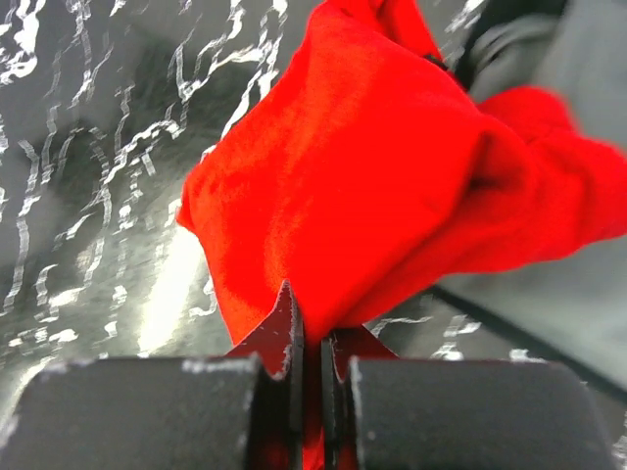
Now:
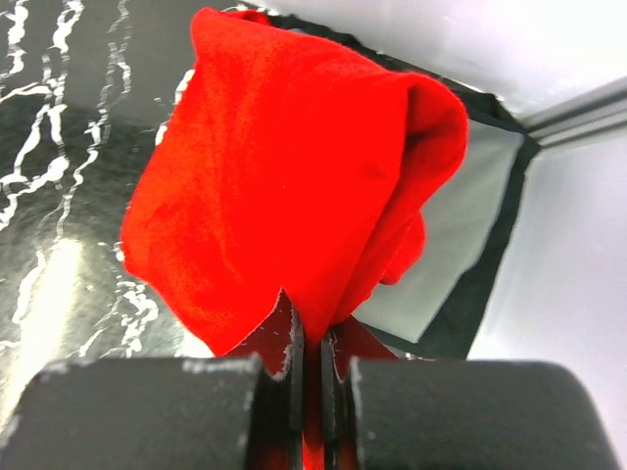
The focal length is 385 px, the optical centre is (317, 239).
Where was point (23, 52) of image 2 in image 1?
[243, 13]
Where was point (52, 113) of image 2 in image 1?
[263, 80]
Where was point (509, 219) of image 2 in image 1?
out of view
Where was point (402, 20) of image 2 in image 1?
out of view
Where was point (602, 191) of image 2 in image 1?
out of view
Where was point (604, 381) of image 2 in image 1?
out of view
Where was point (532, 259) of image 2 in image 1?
out of view
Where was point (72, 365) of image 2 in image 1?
on the gripper
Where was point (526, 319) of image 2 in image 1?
out of view
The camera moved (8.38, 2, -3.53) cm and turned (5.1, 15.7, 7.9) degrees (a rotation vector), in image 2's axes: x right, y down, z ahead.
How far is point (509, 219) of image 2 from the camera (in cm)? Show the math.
Same point in image 1: out of view, so can't triangulate
Estimated depth ≈ 32.1 cm
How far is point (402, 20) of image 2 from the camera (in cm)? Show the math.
Same point in image 1: out of view, so can't triangulate
Estimated depth ≈ 28.8 cm
